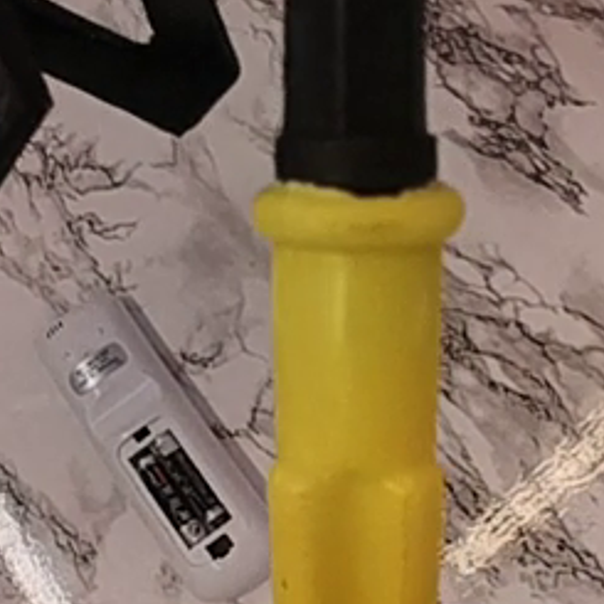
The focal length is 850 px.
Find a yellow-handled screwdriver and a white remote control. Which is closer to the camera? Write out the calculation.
Yellow-handled screwdriver: at (356, 213), depth ~ 6.9 cm
White remote control: at (195, 489), depth ~ 32.2 cm
Comparison: 6.9 < 32.2
Closer to the camera: yellow-handled screwdriver
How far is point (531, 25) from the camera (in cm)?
41.5
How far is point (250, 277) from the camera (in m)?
0.377
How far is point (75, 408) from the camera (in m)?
0.345
